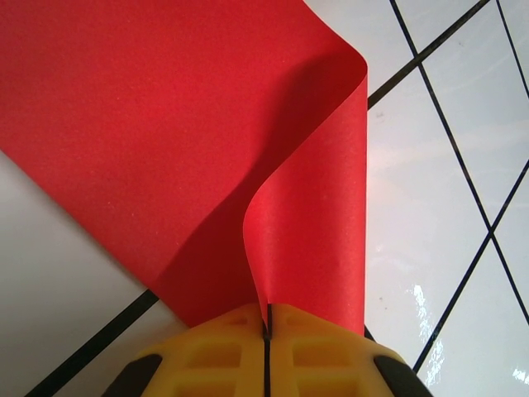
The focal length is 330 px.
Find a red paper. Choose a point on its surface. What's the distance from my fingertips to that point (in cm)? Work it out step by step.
Where the fingertips would meet: at (267, 319), depth ≈ 9.4 cm
Red paper: at (150, 112), depth ≈ 8.0 cm
Ahead = object depth - fingertip depth = 8.0 - 9.4 = -1.4 cm
Right of the fingertips ≈ -2.9 cm
Down from the fingertips ≈ -5.6 cm
Total distance = √(ahead² + right² + down²) = √((-1.4)² + (-2.9)² + (-5.6)²) = 6.5 cm
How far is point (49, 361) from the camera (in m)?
0.069
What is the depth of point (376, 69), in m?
0.130
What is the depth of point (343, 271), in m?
0.100
